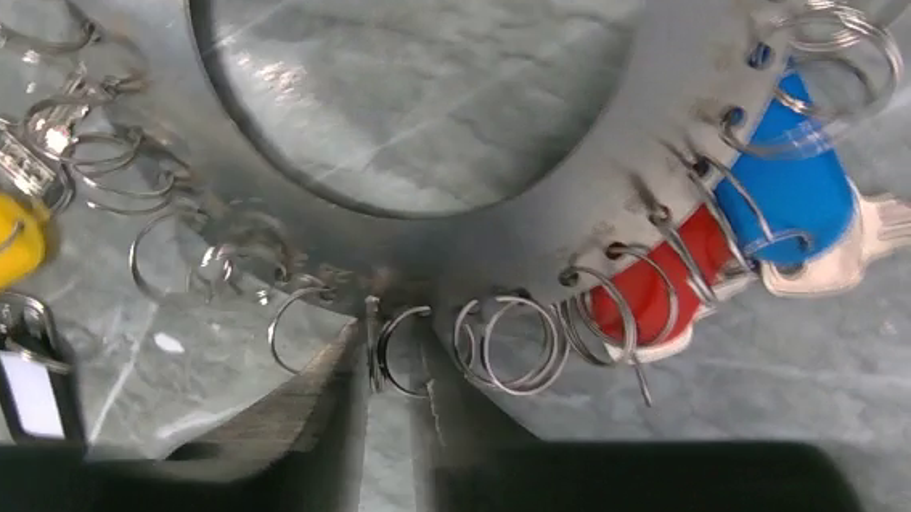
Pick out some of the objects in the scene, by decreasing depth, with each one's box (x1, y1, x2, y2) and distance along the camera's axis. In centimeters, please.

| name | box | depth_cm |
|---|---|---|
| metal key ring | [5, 335, 72, 374] | 16.7 |
| metal key ring | [127, 209, 207, 303] | 16.1 |
| metal key ring | [374, 305, 432, 400] | 15.6 |
| metal key ring | [480, 295, 570, 396] | 15.4 |
| metal key ring | [53, 127, 143, 178] | 14.4 |
| metal key ring | [558, 265, 652, 406] | 14.3 |
| red key | [590, 207, 733, 345] | 13.7 |
| metal key ring | [583, 242, 680, 348] | 13.4 |
| metal key ring | [648, 204, 718, 307] | 13.0 |
| silver key | [762, 188, 911, 297] | 12.8 |
| blue key | [715, 74, 855, 266] | 12.2 |

